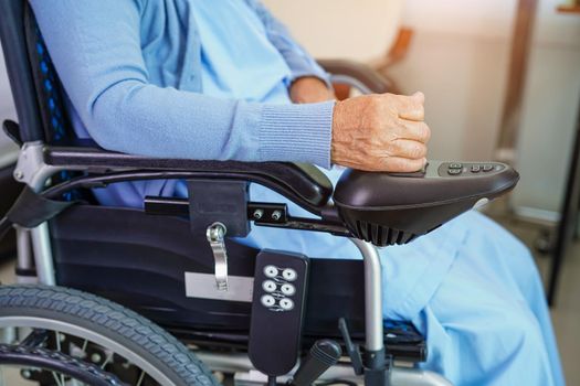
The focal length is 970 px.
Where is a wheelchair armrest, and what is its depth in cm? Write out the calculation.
Pixel: (251, 171)
Endpoints: (43, 151), (330, 184)
Apparent size = sqrt((330 - 43)^2 + (184 - 151)^2) = 289 px
Actual size: about 30.7 cm
Distance = focal length * actual size / apparent size = 970 * 30.7 / 289 = 103.0 cm
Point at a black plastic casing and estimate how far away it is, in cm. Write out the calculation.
Pixel: (411, 201)
Endpoints: (340, 212), (515, 183)
Apparent size = sqrt((515 - 340)^2 + (212 - 183)^2) = 177 px
Actual size: about 17.8 cm
Distance = focal length * actual size / apparent size = 970 * 17.8 / 177 = 97.5 cm
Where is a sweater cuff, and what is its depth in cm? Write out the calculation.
Pixel: (297, 132)
Endpoints: (260, 136), (331, 130)
Apparent size = sqrt((331 - 260)^2 + (136 - 130)^2) = 71 px
Actual size: about 7.4 cm
Distance = focal length * actual size / apparent size = 970 * 7.4 / 71 = 101.1 cm
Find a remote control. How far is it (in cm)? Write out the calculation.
Pixel: (277, 311)
Endpoints: (272, 375), (283, 253)
Apparent size = sqrt((283 - 272)^2 + (375 - 253)^2) = 122 px
Actual size: about 14.0 cm
Distance = focal length * actual size / apparent size = 970 * 14.0 / 122 = 111.3 cm
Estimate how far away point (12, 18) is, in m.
1.056
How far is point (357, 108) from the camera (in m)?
1.000
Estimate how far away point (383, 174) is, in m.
0.990
